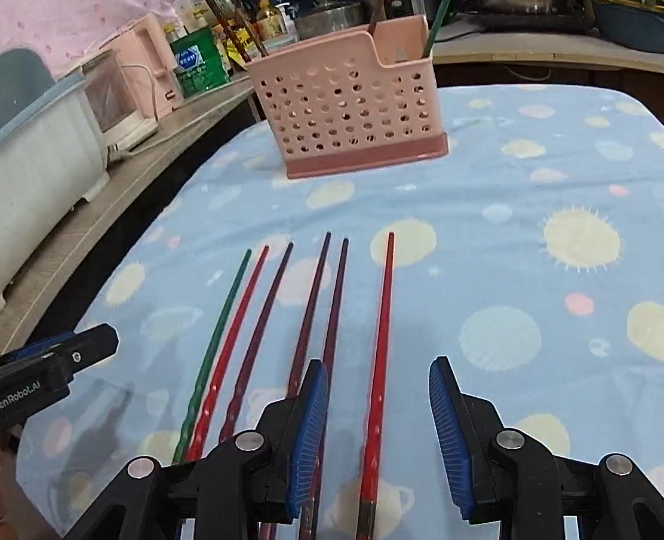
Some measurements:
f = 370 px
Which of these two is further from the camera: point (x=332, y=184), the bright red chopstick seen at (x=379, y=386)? point (x=332, y=184)
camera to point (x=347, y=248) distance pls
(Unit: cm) 29.7 centimeters
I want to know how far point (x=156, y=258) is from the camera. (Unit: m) 0.396 meters
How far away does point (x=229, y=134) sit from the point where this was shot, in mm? 665 millimeters
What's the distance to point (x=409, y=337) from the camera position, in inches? 8.7 inches
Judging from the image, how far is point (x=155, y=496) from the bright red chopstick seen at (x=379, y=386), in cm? 15.6 centimeters
